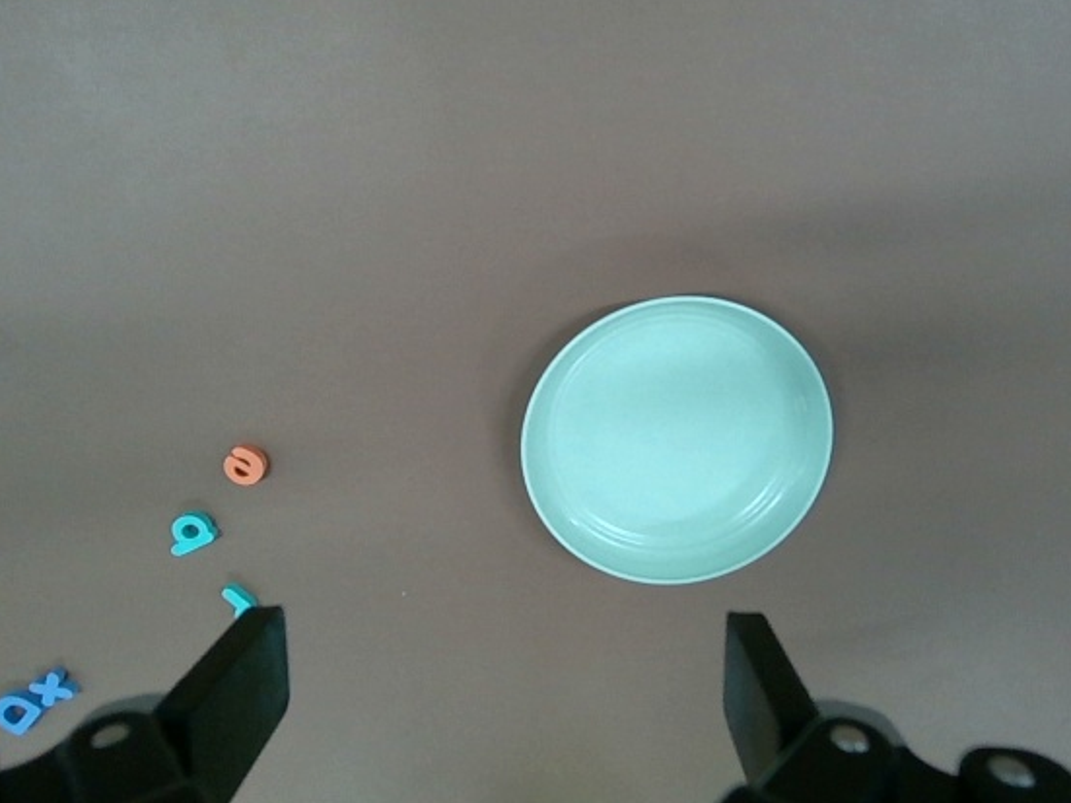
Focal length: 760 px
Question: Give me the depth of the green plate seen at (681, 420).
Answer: ~0.493 m.

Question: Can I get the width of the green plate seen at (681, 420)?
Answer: ~0.196 m.

